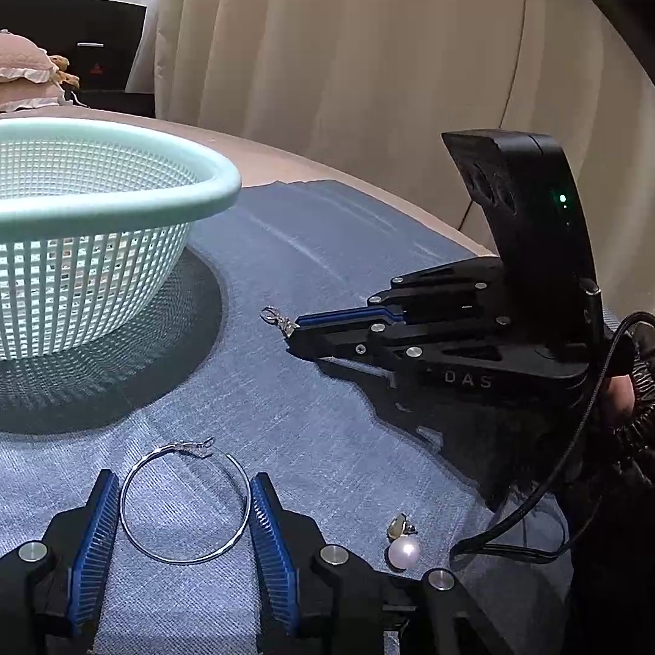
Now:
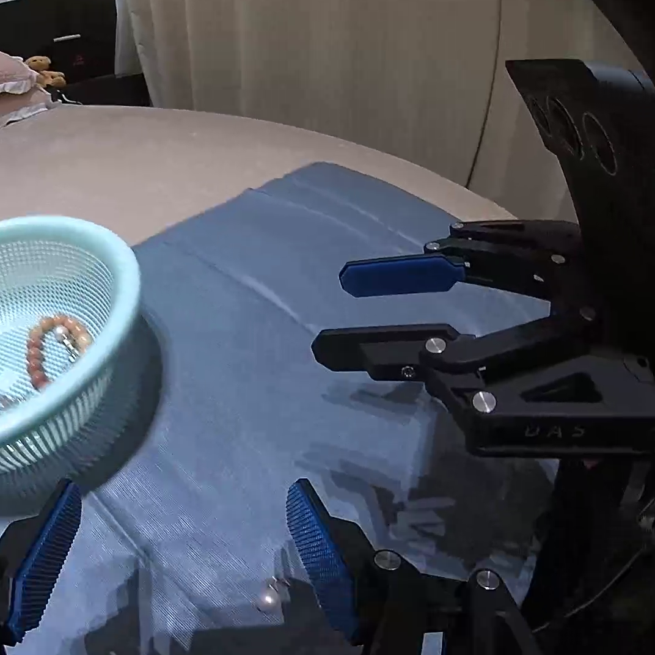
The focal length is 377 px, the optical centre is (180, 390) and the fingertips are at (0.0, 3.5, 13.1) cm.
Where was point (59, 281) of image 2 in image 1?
[96, 192]
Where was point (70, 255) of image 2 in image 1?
[121, 161]
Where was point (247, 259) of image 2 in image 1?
[291, 227]
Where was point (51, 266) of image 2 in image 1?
[90, 174]
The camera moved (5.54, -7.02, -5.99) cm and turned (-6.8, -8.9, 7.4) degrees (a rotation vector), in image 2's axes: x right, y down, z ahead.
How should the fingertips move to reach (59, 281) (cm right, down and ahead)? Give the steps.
In image 1: (96, 192)
Lens distortion: too large to triangulate
Depth ≈ 27.7 cm
Right of the camera ≈ -9.5 cm
Down from the camera ≈ -8.5 cm
From the fingertips = (right, down, depth) - fingertips = (-9.5, -8.5, 27.7) - (0.0, 3.5, 13.1) = (-9.5, -12.0, 14.6) cm
Would the fingertips close on that exact spot? no
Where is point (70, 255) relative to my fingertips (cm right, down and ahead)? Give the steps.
In image 1: (121, 161)
Lens distortion: too large to triangulate
Depth ≈ 25.5 cm
Right of the camera ≈ -8.0 cm
Down from the camera ≈ -9.9 cm
From the fingertips = (right, down, depth) - fingertips = (-8.0, -9.9, 25.5) - (0.0, 3.5, 13.1) = (-8.0, -13.4, 12.4) cm
Would the fingertips close on that exact spot? no
